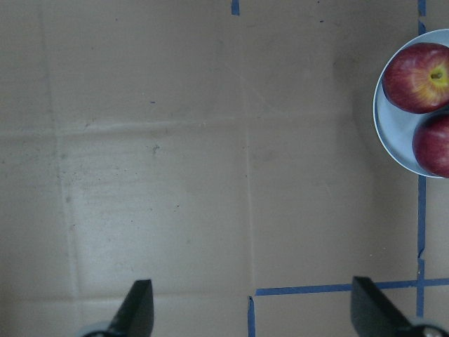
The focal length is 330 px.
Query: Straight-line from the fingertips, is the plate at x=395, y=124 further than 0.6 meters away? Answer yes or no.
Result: No.
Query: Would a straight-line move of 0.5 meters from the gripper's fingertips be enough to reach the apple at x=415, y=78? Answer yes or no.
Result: Yes.
